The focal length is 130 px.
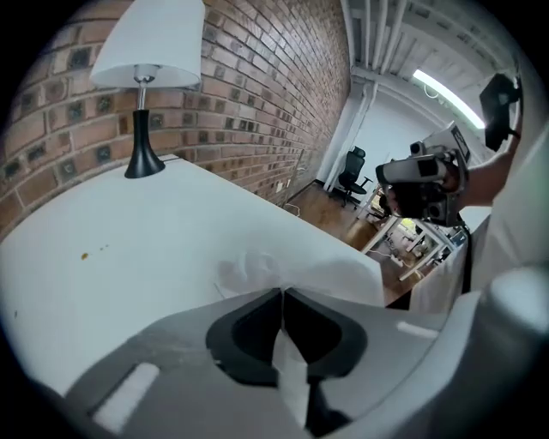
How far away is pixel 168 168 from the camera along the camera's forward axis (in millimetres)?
236

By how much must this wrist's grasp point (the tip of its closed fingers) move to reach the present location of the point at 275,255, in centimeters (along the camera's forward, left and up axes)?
(3.2, 1.1, 1.6)

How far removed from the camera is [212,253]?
12.2cm

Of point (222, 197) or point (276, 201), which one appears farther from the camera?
point (276, 201)

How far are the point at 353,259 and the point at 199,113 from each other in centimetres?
57.4

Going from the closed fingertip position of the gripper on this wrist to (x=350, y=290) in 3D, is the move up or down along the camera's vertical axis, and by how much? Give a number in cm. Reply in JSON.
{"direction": "down", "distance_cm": 2.5}

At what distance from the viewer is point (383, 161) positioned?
206.2 cm

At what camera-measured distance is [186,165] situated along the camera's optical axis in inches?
10.49

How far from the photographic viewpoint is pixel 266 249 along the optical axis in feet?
0.478

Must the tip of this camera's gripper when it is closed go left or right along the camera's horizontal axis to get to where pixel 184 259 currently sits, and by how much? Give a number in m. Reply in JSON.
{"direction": "left", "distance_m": 0.098}

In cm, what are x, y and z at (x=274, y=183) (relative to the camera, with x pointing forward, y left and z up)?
(111.0, 3.6, 34.5)

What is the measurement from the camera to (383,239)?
2.011m

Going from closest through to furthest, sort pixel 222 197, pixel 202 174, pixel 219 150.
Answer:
pixel 222 197, pixel 202 174, pixel 219 150

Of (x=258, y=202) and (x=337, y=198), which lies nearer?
(x=258, y=202)

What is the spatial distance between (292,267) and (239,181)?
67.1cm

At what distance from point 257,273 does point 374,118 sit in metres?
3.252

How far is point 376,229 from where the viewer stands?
2.058 metres

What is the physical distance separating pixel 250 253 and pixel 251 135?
0.661 metres

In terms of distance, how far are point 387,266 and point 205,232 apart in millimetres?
2149

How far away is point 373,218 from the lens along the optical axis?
2.441 meters

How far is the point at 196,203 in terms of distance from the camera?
17.2cm

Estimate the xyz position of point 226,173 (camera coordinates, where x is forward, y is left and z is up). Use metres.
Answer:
(0.582, 0.249, 0.241)

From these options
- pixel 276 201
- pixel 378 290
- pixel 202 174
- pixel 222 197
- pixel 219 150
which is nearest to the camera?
pixel 378 290

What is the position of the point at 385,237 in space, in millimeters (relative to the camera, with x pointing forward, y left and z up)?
(2100, -2095, -274)

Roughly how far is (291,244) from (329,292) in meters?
0.072

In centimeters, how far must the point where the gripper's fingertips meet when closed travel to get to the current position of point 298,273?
2.7
